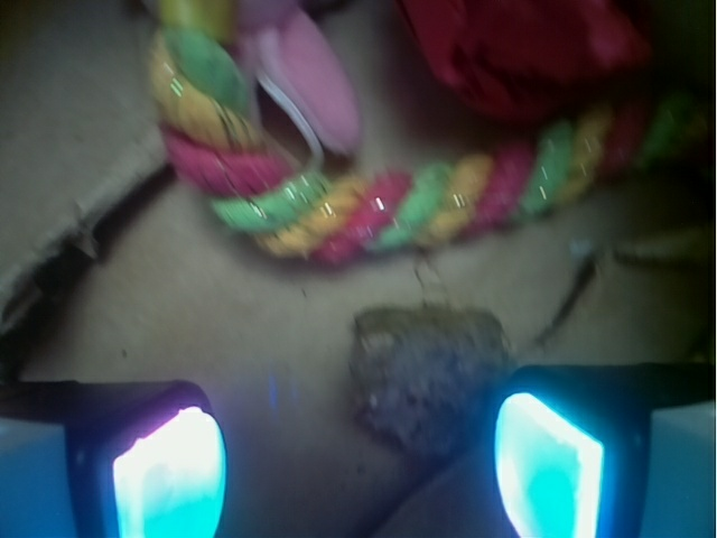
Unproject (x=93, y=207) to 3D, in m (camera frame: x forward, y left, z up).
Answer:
(0.079, 0.054, 0.015)

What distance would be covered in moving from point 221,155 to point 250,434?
0.231 feet

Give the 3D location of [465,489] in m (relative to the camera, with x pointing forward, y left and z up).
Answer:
(0.093, -0.032, -0.056)

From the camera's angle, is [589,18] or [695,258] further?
[695,258]

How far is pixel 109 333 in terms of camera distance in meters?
0.094

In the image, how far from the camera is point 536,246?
0.307 feet

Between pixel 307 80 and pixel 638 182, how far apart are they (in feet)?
0.292

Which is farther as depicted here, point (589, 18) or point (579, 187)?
point (579, 187)

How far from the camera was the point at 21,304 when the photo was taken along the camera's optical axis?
7.6cm

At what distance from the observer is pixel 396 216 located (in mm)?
79

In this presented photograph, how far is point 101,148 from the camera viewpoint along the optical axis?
0.286 ft

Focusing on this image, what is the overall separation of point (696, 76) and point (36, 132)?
164 mm

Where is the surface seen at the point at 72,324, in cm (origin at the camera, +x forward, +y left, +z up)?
(9.3, 7.0, -1.3)

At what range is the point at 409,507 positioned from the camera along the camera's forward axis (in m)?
0.095

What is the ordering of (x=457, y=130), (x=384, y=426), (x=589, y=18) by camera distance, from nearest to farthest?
(x=589, y=18) < (x=384, y=426) < (x=457, y=130)

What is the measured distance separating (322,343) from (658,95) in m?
0.101

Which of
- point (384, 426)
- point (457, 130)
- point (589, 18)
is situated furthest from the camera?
point (457, 130)

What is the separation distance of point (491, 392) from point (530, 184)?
0.150 feet

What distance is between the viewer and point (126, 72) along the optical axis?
8.7 centimetres

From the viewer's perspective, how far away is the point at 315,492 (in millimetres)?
97

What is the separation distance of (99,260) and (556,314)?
4.67 inches

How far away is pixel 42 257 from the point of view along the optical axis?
74mm
